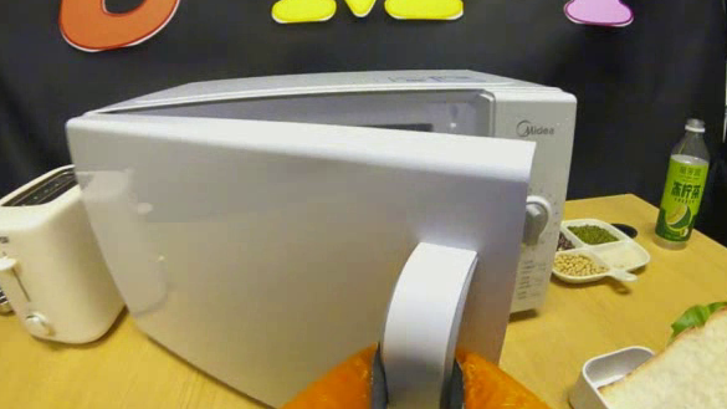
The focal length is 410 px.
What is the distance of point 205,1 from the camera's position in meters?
0.580

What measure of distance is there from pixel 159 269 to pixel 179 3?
1.962 ft

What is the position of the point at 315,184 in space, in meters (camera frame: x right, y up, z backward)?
(-0.017, 0.008, -0.138)

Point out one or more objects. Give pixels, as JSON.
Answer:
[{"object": "white microwave", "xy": [402, 134]}]

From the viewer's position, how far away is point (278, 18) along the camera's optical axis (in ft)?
2.019

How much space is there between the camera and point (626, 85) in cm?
64.4

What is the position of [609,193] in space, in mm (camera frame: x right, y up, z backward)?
(519, 20, -725)

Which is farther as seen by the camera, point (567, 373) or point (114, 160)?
point (567, 373)

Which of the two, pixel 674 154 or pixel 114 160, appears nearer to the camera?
pixel 114 160

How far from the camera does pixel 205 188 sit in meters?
0.167

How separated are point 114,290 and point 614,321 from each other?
0.534 metres

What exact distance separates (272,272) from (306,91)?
165mm

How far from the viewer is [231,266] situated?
18.4 centimetres

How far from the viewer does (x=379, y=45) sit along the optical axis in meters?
0.653

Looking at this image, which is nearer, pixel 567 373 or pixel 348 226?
pixel 348 226

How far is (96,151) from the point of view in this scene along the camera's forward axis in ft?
0.704

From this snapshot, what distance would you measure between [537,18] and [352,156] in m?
0.724

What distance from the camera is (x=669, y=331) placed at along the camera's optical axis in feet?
0.974
